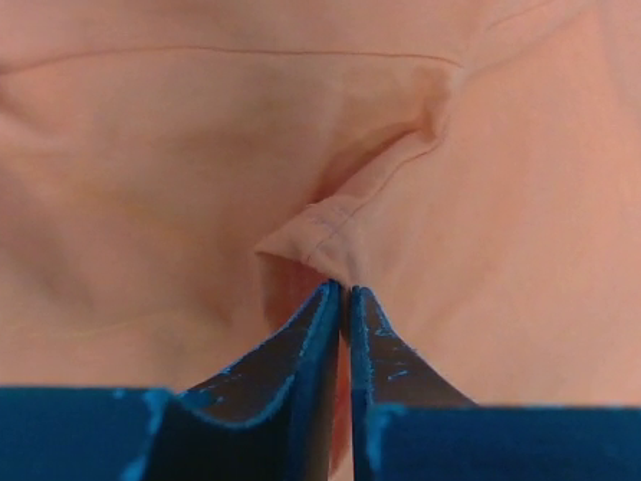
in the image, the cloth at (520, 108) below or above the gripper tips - above
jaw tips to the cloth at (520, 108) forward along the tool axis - 7.1 cm
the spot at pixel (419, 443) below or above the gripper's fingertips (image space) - below
